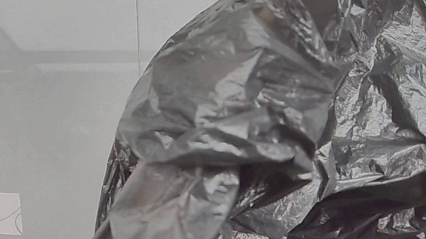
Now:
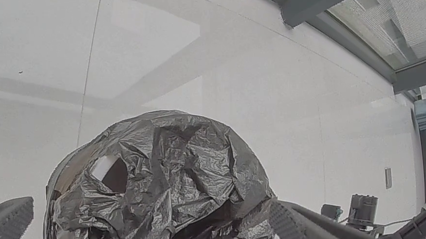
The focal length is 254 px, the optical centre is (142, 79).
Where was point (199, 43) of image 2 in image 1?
out of view
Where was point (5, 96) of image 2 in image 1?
[33, 32]
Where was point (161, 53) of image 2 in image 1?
out of view
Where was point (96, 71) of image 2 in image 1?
out of view
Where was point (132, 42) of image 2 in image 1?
out of view
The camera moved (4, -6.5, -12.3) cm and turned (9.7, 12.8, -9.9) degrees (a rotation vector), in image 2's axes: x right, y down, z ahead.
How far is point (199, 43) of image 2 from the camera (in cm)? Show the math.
In image 1: out of view, so can't triangulate
Depth ≈ 59.8 cm
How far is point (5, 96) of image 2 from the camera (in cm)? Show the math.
In image 1: (33, 32)
Lens distortion: too large to triangulate
Depth ≈ 38.3 cm
